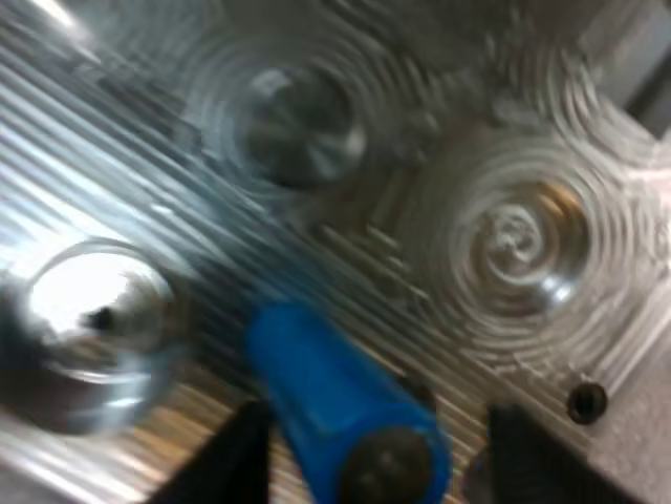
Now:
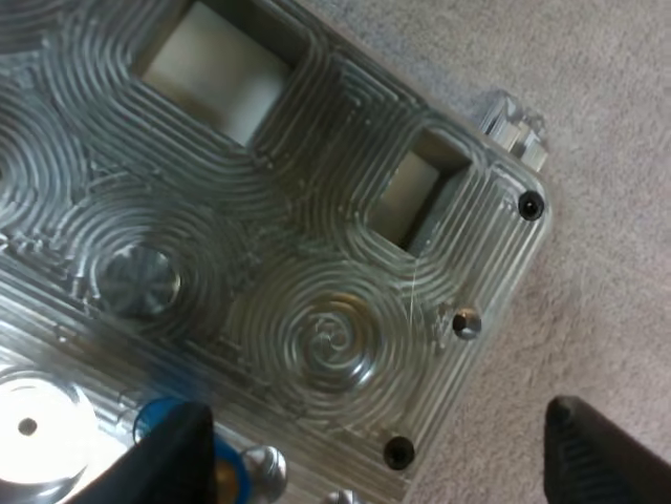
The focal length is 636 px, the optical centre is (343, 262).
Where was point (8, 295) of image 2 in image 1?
[90, 139]
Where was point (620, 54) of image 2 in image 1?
out of view
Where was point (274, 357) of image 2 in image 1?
[439, 262]
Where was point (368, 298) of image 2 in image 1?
[579, 193]
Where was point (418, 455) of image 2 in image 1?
[611, 407]
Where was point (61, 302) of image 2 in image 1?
[164, 158]
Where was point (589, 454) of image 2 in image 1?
on the gripper
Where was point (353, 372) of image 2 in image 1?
[542, 291]
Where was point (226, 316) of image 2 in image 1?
[382, 199]
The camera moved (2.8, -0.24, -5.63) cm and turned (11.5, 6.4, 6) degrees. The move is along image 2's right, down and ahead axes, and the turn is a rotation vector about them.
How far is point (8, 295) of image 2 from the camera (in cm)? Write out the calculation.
In image 1: (90, 139)
Lens distortion: small
Corrected for the turn = (90, 139) rotated by (-11.5, -6.4, -6) degrees = (3, 297)
Parallax in x = 3 − 8 = -5 px, too small to triangulate
Estimated depth ≈ 17.5 cm
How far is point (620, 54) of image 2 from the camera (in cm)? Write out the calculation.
In image 1: out of view, so can't triangulate
Estimated depth ≈ 30.2 cm
